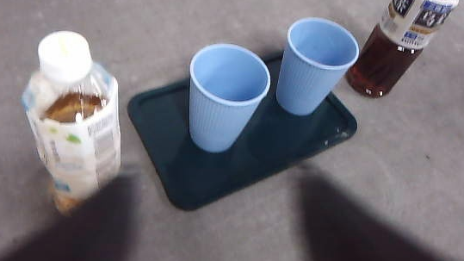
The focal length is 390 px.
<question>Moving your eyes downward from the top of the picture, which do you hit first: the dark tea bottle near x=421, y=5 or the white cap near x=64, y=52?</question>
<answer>the dark tea bottle</answer>
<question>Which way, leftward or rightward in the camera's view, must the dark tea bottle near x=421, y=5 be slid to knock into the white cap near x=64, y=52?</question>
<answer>leftward</answer>
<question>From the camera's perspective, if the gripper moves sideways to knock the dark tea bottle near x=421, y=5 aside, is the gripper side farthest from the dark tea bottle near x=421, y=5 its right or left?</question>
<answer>left</answer>
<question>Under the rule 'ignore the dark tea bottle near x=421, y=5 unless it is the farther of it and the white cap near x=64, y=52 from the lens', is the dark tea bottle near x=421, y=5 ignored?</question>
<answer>no</answer>
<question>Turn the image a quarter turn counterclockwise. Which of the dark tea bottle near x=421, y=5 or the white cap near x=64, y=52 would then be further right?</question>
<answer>the white cap</answer>
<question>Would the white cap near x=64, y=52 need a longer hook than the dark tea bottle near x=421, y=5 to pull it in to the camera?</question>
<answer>no</answer>
